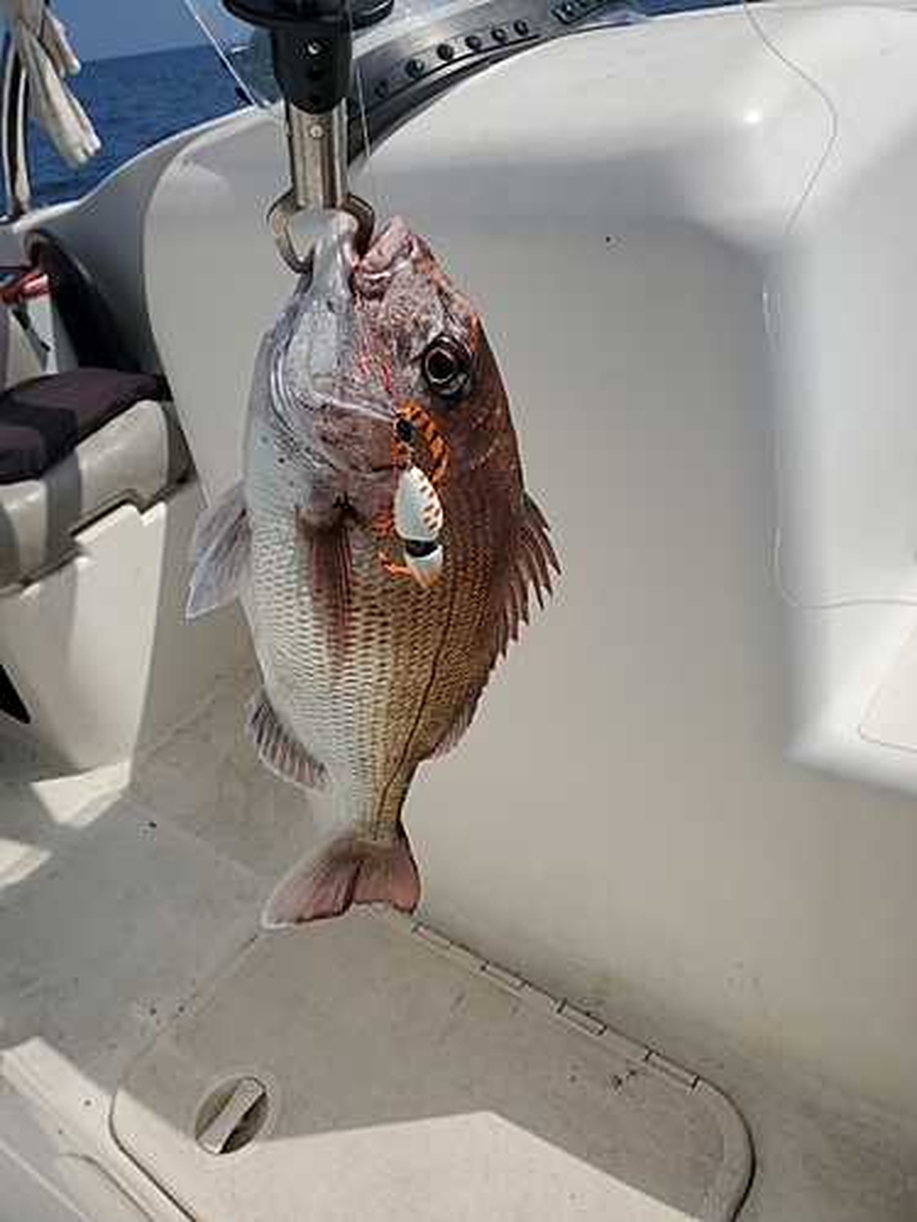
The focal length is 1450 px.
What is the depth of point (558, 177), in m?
1.020
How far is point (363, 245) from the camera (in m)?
0.786
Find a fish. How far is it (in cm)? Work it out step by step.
Pixel: (372, 551)
Edge pixels: (348, 907), (397, 218)
Span in pixels = √((397 − 348)² + (907 − 218)²) = 691 px
Physical span ≈ 39.3 cm
Distance = focal length × physical span / span in pixels = 1450 × 39.3 / 691 = 82.5 cm
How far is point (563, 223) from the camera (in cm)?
101.8
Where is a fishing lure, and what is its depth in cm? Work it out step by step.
Pixel: (416, 502)
Edge pixels: (412, 404), (421, 585)
Span in pixels = √((421 − 412)² + (585 − 404)²) = 181 px
Physical span ≈ 9.2 cm
Distance = focal length × physical span / span in pixels = 1450 × 9.2 / 181 = 73.7 cm
